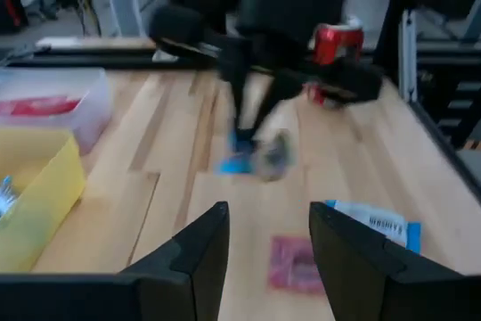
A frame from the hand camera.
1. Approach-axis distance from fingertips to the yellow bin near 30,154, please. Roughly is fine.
22 centimetres
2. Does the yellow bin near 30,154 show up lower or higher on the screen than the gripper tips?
higher
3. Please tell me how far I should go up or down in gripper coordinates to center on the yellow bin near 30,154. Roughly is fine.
5 centimetres down
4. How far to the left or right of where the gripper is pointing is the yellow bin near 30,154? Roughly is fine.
26 centimetres left
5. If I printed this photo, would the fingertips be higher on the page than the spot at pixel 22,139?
no
